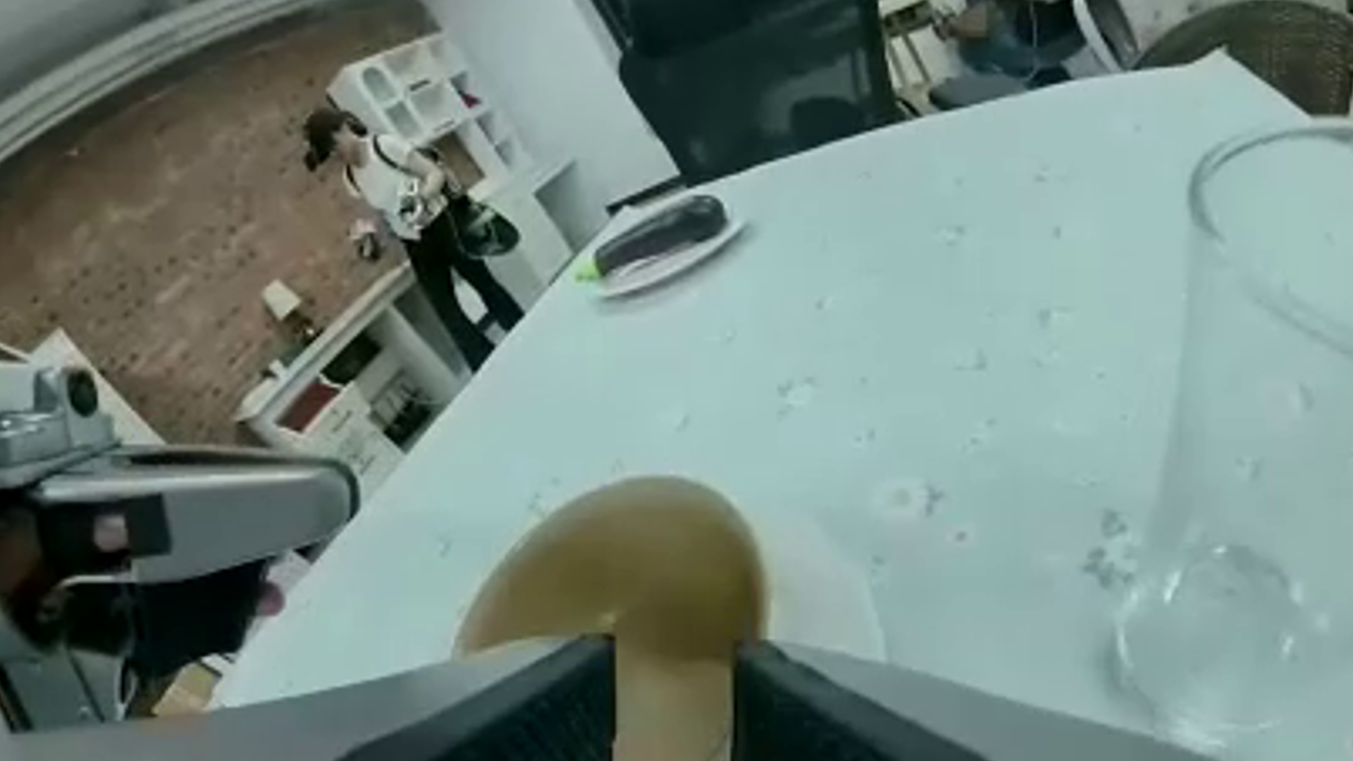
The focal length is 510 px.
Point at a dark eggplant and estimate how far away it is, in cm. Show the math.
Location: (688, 223)
Edges: (596, 269), (722, 205)
Span in pixels = √((722 - 596)² + (269 - 205)²) = 141 px
Real span ≈ 13.8 cm
Distance = focal length · real span / span in pixels = 510 · 13.8 / 141 = 49.9 cm
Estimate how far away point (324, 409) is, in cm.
192.9
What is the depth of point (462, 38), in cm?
326.6
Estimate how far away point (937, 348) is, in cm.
23.4
